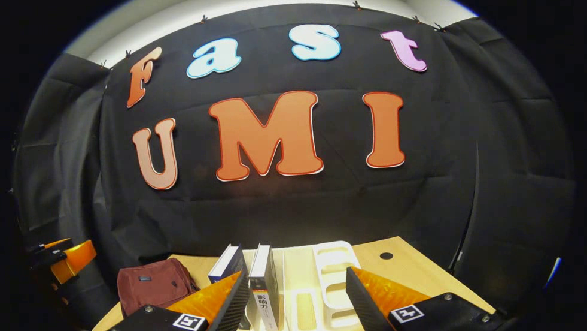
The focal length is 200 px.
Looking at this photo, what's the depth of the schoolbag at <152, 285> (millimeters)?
Close to 372 millimeters.
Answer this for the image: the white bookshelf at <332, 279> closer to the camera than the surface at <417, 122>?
Yes.
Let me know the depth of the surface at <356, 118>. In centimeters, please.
Roughly 62.4 centimeters from the viewpoint.
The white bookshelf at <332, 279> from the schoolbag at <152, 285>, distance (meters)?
0.569 meters
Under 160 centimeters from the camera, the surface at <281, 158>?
Yes.
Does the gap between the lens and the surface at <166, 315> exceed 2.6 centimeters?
Yes.
